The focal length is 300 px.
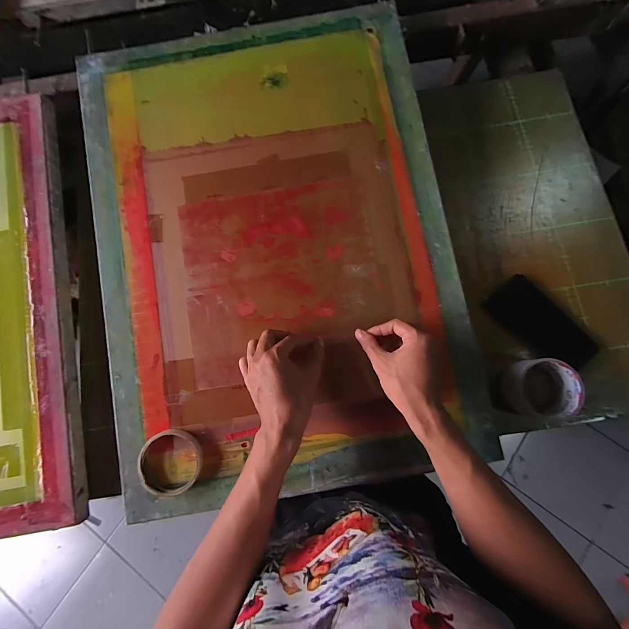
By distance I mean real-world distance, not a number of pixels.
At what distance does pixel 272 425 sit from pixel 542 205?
573 mm

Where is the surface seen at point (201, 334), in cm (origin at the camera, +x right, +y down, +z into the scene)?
(-16.7, 2.9, 43.2)

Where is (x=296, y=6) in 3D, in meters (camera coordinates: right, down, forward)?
(-0.038, -0.608, 0.605)

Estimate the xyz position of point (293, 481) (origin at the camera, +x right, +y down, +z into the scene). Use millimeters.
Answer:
(-29, 235, 409)

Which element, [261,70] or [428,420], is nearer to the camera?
[428,420]

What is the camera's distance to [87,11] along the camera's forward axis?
0.552 metres

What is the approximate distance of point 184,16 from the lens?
1.948 ft

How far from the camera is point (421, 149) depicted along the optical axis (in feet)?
1.565

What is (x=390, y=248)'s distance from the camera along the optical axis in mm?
454

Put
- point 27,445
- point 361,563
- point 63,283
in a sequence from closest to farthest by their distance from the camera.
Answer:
point 361,563 → point 27,445 → point 63,283

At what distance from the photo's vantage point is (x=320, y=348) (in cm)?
40.8

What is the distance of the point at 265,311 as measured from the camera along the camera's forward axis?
0.439 meters

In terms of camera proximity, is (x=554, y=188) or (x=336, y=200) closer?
(x=336, y=200)

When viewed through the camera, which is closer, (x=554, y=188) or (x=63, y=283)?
(x=63, y=283)

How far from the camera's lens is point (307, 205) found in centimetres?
46.4

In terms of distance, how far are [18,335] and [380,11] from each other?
0.787 metres

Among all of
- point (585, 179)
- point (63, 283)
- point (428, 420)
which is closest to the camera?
point (428, 420)

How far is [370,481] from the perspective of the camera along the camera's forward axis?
16.22 inches

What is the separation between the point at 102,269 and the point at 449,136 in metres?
0.645

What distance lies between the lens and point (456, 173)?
0.557 m

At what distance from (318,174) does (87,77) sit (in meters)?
0.425

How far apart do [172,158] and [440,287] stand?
1.525ft

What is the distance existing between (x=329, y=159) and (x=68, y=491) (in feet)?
2.041
